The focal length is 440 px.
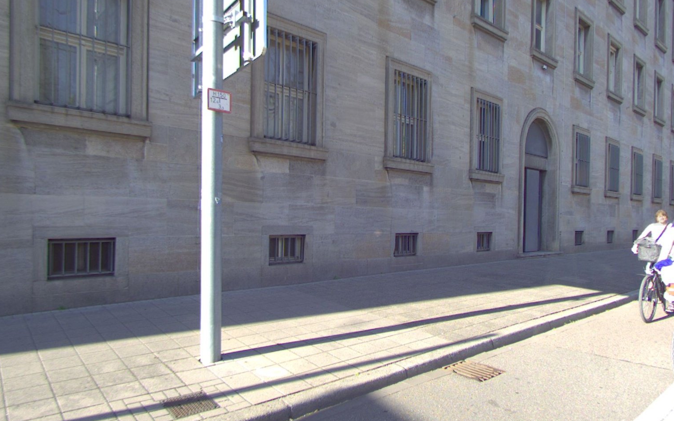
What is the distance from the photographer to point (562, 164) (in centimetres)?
1543

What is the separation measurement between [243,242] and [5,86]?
382cm

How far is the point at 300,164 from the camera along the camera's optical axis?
8343mm

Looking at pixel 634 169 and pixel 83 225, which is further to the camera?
pixel 634 169

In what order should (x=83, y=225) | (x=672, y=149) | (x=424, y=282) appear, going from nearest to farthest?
(x=83, y=225)
(x=424, y=282)
(x=672, y=149)

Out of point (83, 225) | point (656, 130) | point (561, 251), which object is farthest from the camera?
point (656, 130)

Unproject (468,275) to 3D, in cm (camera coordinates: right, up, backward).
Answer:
(290, -139, -966)

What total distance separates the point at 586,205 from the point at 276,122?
13.8 meters

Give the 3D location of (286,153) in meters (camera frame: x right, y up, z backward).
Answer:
(-0.93, 1.00, -8.04)

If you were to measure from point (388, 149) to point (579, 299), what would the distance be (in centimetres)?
471

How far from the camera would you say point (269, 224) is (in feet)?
25.9

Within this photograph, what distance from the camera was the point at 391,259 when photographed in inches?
391

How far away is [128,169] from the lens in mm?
6406

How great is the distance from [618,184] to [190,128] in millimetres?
18818

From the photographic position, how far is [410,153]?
428 inches

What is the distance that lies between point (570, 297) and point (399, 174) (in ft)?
13.9

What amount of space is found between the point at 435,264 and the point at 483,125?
4093 mm

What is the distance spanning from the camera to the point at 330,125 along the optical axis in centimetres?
882

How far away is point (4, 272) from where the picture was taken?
547 centimetres

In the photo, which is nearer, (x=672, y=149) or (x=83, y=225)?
(x=83, y=225)

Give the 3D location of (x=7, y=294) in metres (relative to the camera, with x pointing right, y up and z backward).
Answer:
(-4.10, -1.01, -5.49)

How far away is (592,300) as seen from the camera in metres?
7.72
